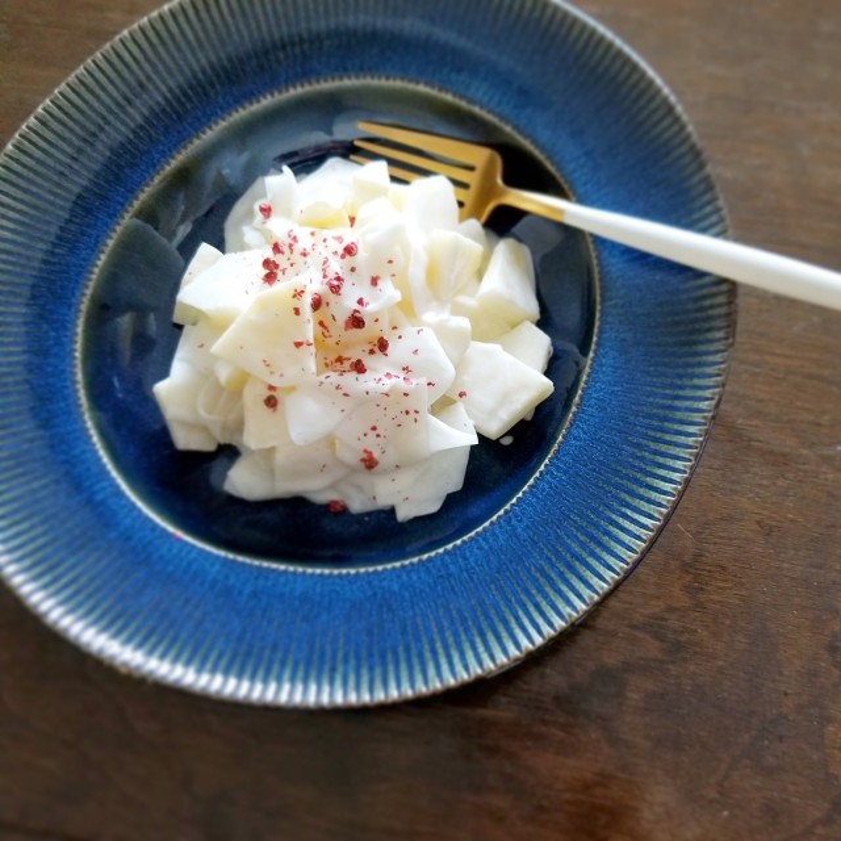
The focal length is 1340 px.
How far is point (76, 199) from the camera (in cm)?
41.5
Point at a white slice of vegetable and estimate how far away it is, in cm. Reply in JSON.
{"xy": [497, 388], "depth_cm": 41.6}
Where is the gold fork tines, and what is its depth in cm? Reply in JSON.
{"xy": [431, 160], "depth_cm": 44.8}
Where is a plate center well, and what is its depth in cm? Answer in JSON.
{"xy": [153, 335], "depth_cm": 41.9}
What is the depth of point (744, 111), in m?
0.478
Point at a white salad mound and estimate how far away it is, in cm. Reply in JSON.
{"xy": [355, 340], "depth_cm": 41.0}
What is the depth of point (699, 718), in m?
0.416
